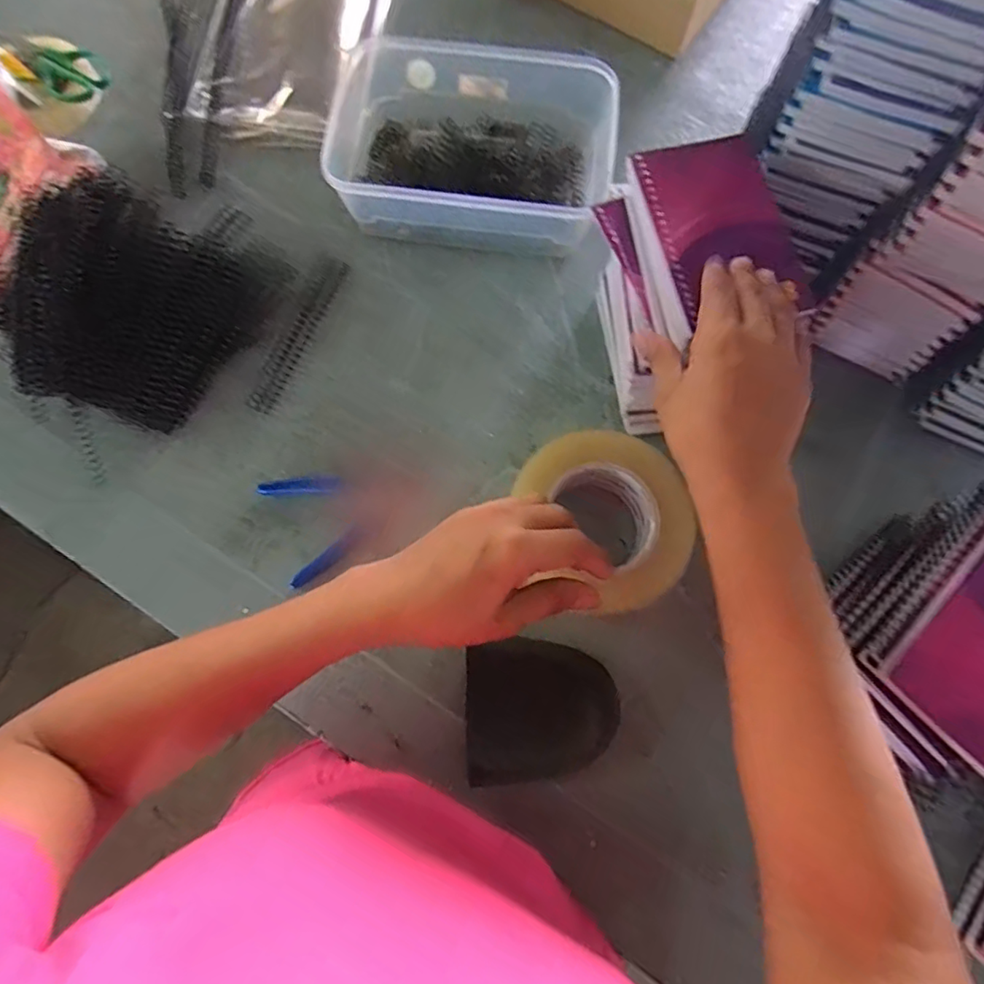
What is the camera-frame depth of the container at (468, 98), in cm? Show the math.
Opposite edges: (320, 146), (617, 145)
Physical span parallel to the image plane ≈ 26.3 cm
Apparent span = √((617 − 320)² + (146 − 145)²) = 297 px
Focal length ≈ 570 px
Depth = focal length × physical span / apparent span = 570 × 26.3 / 297 = 50.5 cm
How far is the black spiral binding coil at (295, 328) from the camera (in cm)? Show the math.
Opposite edges: (338, 258), (255, 410)
Physical span parallel to the image plane ≈ 14.9 cm
Apparent span = √((338 − 255)² + (410 − 258)²) = 173 px
Depth = focal length × physical span / apparent span = 570 × 14.9 / 173 = 49.1 cm
